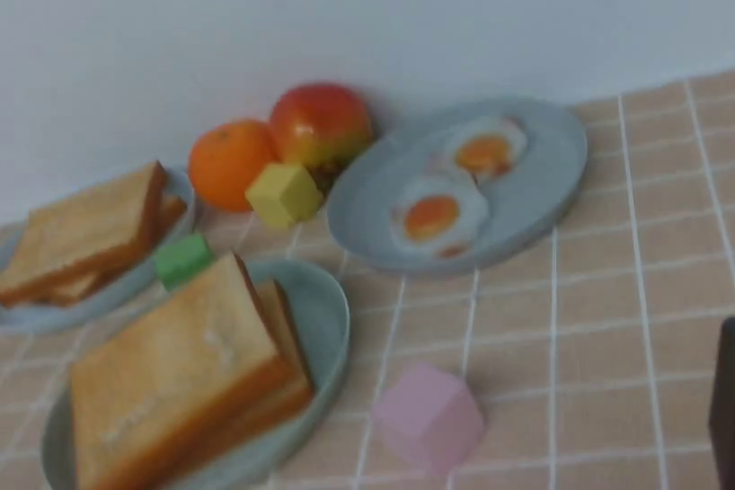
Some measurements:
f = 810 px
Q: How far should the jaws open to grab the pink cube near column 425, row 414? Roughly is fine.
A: 0.05 m
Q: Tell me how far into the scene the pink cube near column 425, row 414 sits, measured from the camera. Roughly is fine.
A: 0.37 m
